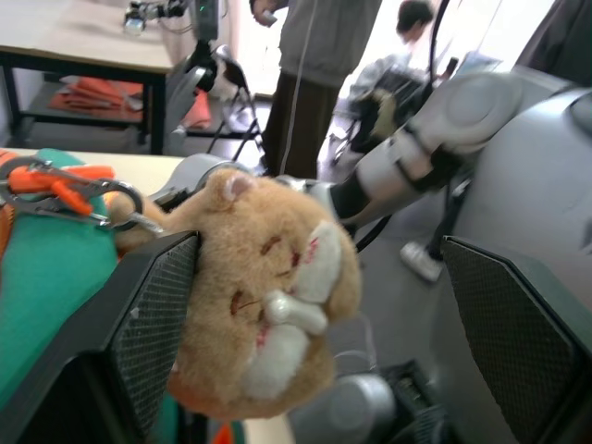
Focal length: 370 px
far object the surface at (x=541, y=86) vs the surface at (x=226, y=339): the surface at (x=541, y=86)
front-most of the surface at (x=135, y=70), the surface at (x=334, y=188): the surface at (x=334, y=188)
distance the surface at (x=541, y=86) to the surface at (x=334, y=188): 185 millimetres
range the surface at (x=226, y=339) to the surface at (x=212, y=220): 34 millimetres
